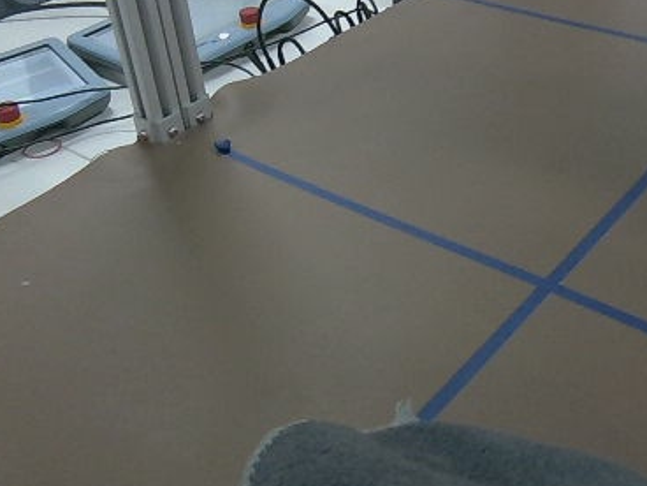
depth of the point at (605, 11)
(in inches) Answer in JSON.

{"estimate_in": 35.0}

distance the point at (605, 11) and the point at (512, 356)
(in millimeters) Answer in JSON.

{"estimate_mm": 547}

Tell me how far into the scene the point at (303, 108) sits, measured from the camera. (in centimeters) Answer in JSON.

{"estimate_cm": 77.8}

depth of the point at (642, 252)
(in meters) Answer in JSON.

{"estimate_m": 0.560}

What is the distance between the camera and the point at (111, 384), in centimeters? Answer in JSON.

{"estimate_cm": 51.9}

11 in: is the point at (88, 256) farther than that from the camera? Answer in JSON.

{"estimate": true}

